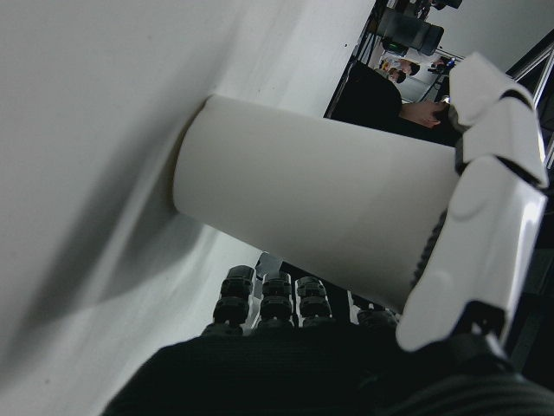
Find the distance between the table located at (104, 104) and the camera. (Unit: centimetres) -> 10 centimetres.
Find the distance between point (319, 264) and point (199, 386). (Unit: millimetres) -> 60 millimetres.
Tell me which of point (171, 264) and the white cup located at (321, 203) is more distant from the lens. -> Point (171, 264).
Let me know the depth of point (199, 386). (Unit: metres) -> 0.09 metres.
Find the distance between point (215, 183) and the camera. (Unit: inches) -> 6 inches.
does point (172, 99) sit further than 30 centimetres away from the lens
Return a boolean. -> False
